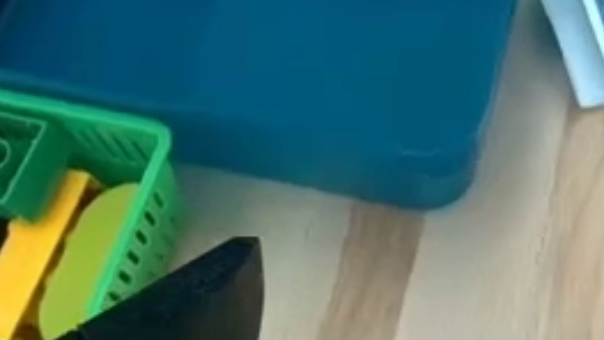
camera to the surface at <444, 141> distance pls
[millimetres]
290
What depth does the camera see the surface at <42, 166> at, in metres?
0.270
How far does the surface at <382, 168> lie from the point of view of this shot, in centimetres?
24.2
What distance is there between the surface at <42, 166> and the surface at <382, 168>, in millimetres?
118
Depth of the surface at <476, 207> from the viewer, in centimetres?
27.6
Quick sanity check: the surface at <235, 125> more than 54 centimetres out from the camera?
No.
